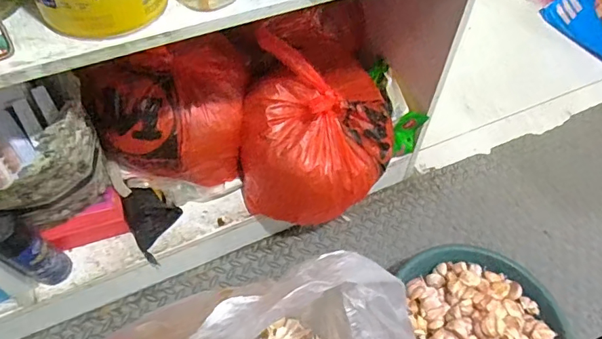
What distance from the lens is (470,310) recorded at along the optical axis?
724mm

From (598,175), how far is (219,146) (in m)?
0.861

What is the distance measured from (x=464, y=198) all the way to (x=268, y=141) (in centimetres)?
47.3

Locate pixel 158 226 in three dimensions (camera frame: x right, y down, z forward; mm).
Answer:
(-242, 98, 782)

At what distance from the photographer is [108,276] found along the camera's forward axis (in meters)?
0.736

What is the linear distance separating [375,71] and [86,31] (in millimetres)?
576

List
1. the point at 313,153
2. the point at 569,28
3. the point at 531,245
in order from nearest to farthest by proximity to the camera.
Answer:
the point at 313,153 → the point at 531,245 → the point at 569,28

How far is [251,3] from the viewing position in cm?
50.5

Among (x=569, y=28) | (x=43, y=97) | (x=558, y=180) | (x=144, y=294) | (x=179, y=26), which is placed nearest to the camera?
(x=179, y=26)

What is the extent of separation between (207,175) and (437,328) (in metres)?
0.443

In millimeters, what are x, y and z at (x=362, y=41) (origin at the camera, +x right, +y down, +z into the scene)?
(120, -250, 898)

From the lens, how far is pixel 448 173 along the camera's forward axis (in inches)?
39.74

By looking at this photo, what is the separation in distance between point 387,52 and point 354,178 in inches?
10.77

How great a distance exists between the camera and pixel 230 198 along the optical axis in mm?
833

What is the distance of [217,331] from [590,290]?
2.572 feet

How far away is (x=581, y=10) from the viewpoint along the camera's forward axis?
1.246 metres

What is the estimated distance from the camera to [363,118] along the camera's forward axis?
0.771 meters

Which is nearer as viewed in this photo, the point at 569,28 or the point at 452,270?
the point at 452,270

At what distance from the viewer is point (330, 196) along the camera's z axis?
745 mm

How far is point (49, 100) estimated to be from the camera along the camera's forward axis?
0.593 m

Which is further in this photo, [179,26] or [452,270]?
[452,270]

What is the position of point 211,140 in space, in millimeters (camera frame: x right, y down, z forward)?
(-141, -45, 723)

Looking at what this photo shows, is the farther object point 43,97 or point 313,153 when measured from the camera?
point 313,153
